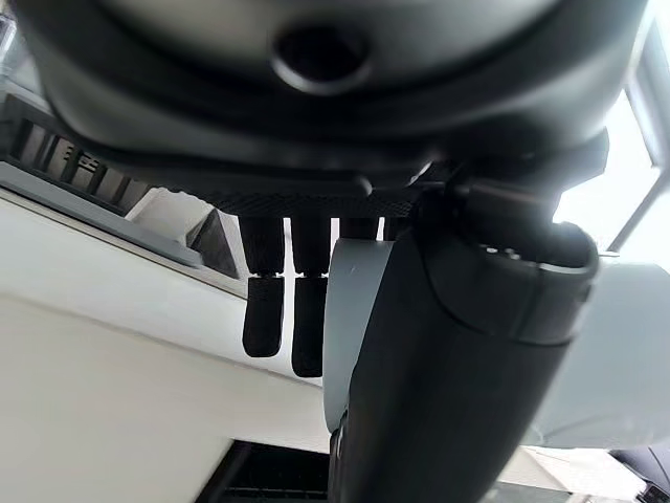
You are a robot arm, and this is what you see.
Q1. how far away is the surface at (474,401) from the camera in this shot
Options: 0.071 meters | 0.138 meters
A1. 0.071 meters

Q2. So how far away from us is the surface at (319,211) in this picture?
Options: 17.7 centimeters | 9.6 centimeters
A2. 9.6 centimeters

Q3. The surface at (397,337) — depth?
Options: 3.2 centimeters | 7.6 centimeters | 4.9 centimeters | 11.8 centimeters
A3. 7.6 centimeters

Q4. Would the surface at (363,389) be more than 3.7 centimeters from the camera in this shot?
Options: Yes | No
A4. Yes

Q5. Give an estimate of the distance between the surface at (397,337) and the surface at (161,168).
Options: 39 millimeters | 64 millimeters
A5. 64 millimeters

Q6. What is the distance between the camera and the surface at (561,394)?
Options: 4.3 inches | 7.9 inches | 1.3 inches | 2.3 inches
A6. 4.3 inches

